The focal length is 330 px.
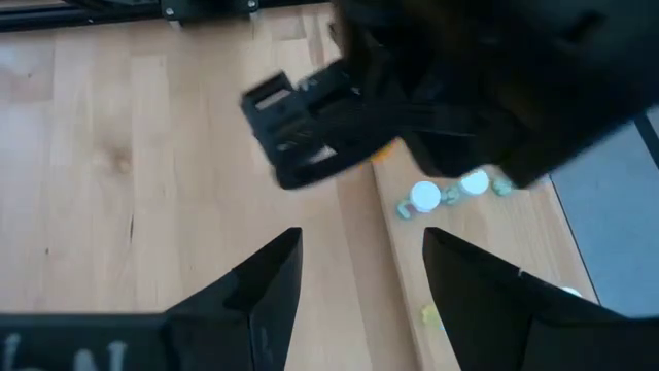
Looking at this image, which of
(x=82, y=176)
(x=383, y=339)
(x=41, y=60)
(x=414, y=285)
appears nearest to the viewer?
(x=414, y=285)

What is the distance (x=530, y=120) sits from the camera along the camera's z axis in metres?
0.079

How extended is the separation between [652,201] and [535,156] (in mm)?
1934

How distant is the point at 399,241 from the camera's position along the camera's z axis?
0.347 m

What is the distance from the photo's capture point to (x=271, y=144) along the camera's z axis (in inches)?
6.96

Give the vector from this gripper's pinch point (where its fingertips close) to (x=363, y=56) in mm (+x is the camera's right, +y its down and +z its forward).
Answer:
(7, -77, 46)

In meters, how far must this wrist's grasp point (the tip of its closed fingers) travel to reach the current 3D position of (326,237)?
0.282

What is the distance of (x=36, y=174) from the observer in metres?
0.382

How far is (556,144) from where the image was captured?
7.5cm

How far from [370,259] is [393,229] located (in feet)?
0.180

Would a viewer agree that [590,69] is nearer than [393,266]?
Yes

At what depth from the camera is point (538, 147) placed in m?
0.080

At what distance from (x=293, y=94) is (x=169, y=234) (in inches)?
10.69

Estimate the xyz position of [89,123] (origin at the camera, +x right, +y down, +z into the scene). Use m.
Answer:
(-0.292, -0.072, 0.405)

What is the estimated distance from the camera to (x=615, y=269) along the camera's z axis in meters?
1.348

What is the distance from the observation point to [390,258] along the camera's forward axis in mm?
385

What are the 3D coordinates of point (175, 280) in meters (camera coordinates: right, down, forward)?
(-0.165, 0.109, 0.362)

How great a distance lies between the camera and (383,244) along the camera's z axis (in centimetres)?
38.9

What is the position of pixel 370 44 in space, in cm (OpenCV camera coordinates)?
(1.9, -5.9, 14.3)

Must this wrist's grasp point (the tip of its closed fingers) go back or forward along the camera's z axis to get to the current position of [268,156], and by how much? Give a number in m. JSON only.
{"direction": "forward", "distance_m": 0.068}

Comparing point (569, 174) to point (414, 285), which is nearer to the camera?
point (414, 285)

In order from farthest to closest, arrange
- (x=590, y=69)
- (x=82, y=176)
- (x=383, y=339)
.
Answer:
(x=82, y=176) → (x=383, y=339) → (x=590, y=69)

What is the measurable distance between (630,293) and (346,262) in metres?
1.576

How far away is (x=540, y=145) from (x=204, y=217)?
1.192ft

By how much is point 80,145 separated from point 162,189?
4.55 inches

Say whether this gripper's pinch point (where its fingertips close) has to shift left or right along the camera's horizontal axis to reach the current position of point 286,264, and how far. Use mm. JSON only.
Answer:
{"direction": "left", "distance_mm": 20}
